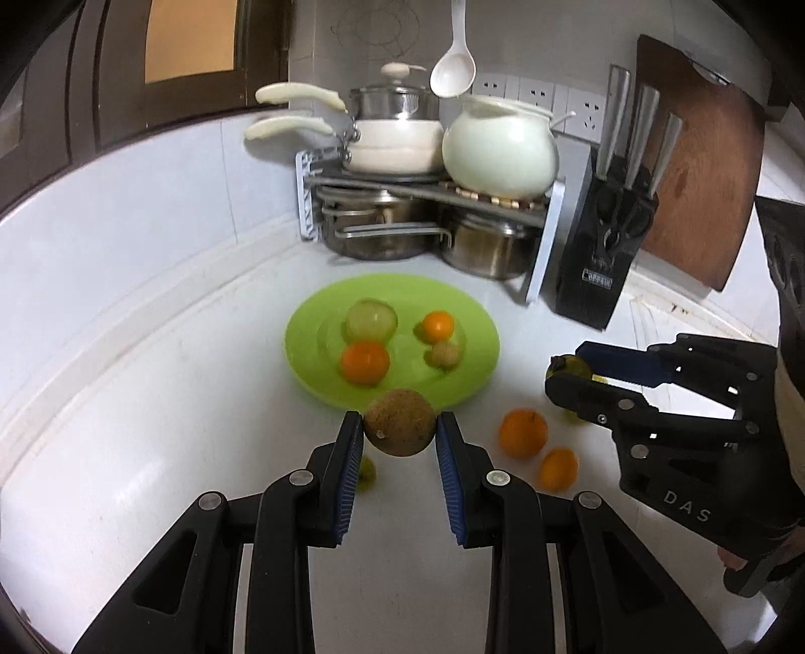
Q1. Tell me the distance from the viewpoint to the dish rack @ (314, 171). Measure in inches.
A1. Approx. 17.4 in

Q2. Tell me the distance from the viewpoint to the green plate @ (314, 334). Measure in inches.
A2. Approx. 12.4 in

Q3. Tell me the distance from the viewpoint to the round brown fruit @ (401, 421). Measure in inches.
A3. Approx. 4.4 in

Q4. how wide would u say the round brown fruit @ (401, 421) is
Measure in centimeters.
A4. Approx. 2.7 cm

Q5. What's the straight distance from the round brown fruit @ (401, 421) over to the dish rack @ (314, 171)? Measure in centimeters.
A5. Approx. 47.4 cm

